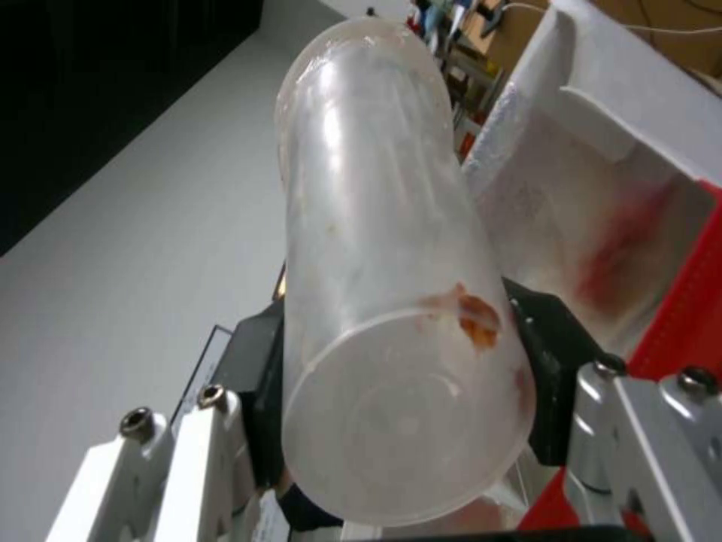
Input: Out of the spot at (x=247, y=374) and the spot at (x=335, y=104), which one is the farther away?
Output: the spot at (x=335, y=104)
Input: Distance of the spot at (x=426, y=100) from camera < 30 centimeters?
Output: yep
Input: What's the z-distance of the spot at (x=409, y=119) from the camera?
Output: 11.6 centimeters
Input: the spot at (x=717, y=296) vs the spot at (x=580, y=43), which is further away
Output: the spot at (x=580, y=43)
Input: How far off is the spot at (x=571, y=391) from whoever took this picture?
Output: 8.3 centimeters
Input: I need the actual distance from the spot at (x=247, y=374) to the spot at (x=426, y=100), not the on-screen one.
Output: 9.1 centimeters
